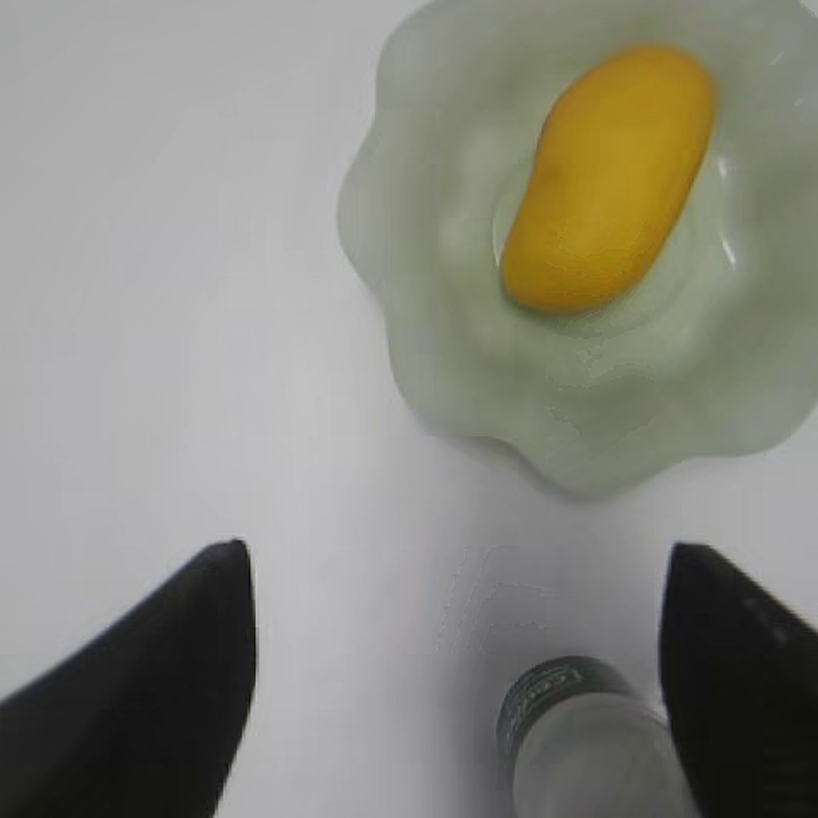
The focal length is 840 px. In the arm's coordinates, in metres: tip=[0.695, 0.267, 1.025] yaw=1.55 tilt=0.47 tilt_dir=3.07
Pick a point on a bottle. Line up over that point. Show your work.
Bottle: pixel (585, 750)
Where the gripper would land: (431, 516)
Error right in the picture ≈ 0.043 m
Error up in the picture ≈ -0.059 m
Picture right, in the arm's axes = (cos(yaw), sin(yaw)) = (cos(1.55), sin(1.55)) = (0.021, 1.000)
Picture up, in the arm's axes = (-sin(yaw), cos(yaw)) = (-1.000, 0.021)
Move = error right · picture right + error up · picture up = 0.043 · (0.021, 1.000) + (-0.059) · (-1.000, 0.021) = (0.060, 0.042) m
Goal = tip + move = (0.695, 0.267) + (0.060, 0.042) = (0.755, 0.309) m
Length of the move = √(0.060² + 0.042²) = 0.073 m
Already lined up (within 0.02 m)? 0.073 ≥ 0.02, so no
